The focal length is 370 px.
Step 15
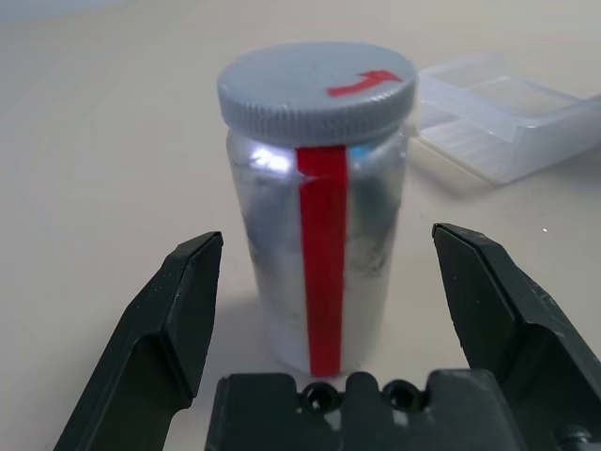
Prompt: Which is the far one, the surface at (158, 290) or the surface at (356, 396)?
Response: the surface at (158, 290)

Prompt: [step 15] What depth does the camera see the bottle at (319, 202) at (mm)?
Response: 90 mm

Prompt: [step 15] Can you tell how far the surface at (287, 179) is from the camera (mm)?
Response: 87 mm

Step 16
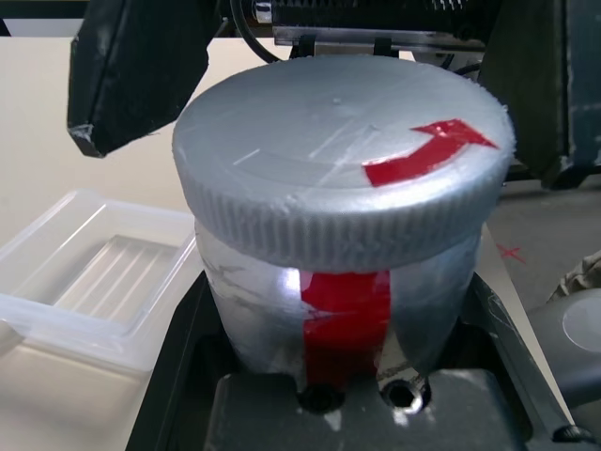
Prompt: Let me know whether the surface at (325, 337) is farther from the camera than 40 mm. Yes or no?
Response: yes

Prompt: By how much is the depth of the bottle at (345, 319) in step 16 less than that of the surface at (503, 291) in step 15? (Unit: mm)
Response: 21 mm

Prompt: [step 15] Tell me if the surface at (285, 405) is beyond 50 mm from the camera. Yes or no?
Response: yes

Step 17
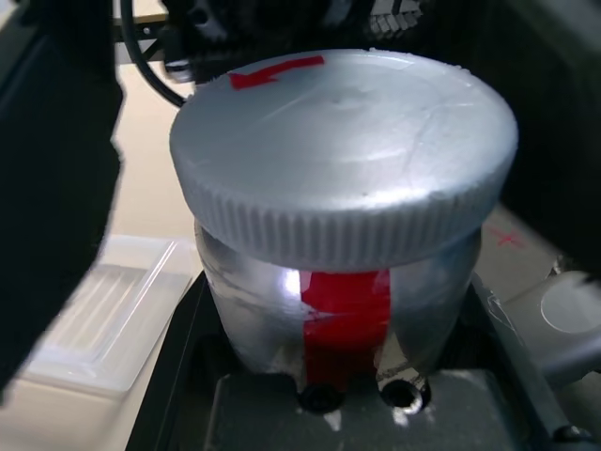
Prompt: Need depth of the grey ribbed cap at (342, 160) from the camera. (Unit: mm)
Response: 54 mm

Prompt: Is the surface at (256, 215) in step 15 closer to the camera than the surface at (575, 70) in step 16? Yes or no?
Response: no

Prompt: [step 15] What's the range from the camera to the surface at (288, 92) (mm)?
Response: 84 mm

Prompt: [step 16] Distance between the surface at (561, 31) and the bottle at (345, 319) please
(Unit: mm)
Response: 63 mm

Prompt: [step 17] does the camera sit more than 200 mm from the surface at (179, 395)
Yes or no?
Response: no

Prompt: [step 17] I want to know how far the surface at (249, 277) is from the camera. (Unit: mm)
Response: 63 mm

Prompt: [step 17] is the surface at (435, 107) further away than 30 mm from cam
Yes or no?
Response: yes

